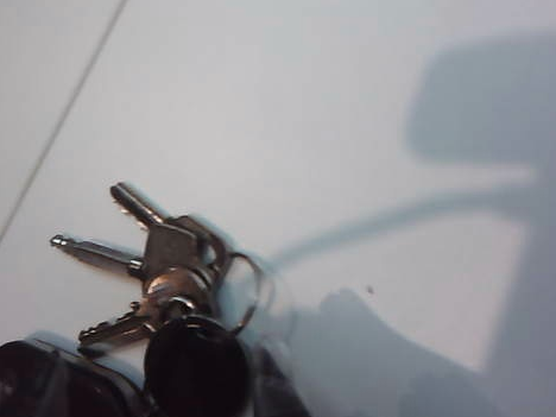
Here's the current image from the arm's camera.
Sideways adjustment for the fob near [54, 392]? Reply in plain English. Measured sideways from the fingers, the position of the fob near [54, 392] is 1.7 cm left.
